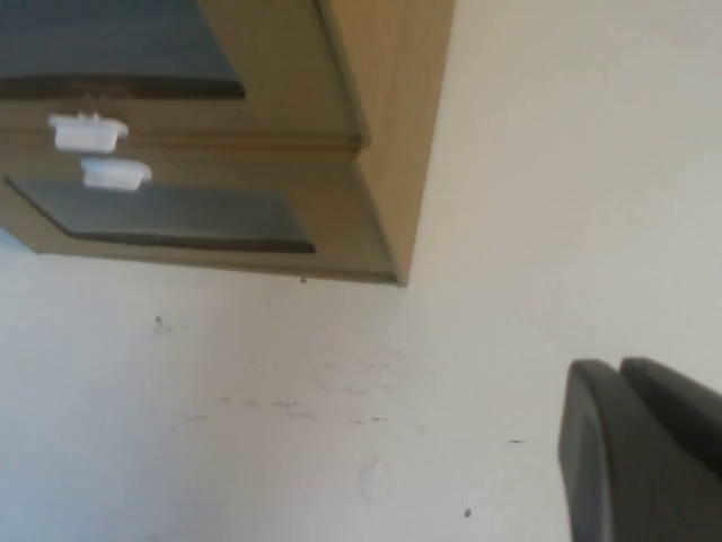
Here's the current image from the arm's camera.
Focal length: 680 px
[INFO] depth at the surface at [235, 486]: 0.407 m
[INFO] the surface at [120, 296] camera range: 0.491 m
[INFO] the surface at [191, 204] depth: 0.400 m
